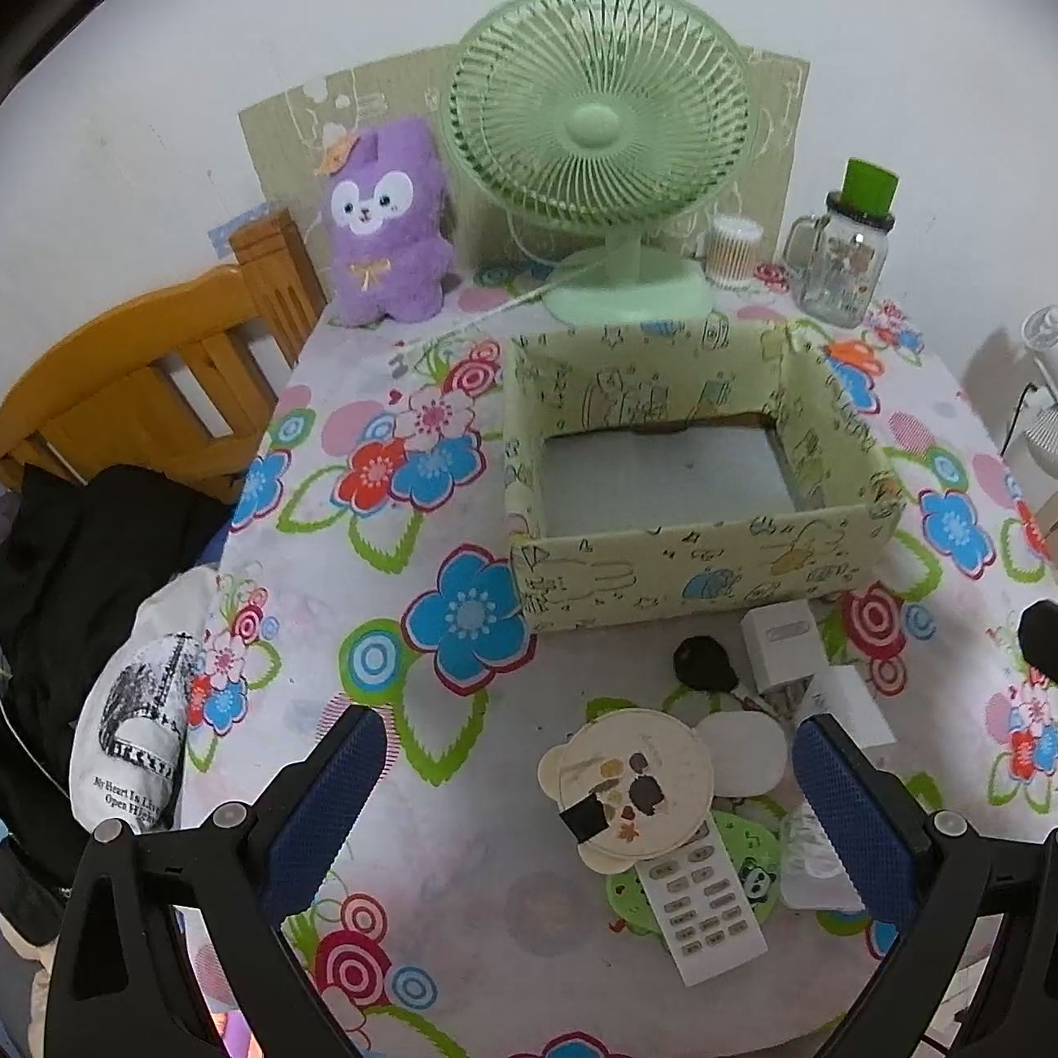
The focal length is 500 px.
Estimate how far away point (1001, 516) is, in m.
0.329
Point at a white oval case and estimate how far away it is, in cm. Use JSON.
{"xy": [741, 754], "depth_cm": 24.0}
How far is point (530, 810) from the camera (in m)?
0.245
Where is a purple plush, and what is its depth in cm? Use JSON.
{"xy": [386, 229], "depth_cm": 36.6}
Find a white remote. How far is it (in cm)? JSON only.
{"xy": [702, 903], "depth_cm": 19.4}
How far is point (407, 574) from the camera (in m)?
0.313
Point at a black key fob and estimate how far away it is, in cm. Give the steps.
Position in the image: (702, 660)
Opposite edges: (706, 635), (706, 692)
Size in pixels = 692 - 635 = 57 px
True size ~ 3.3 cm
Distance from the camera = focal length * true size / size in pixels = 500 * 3.3 / 57 = 28.9 cm
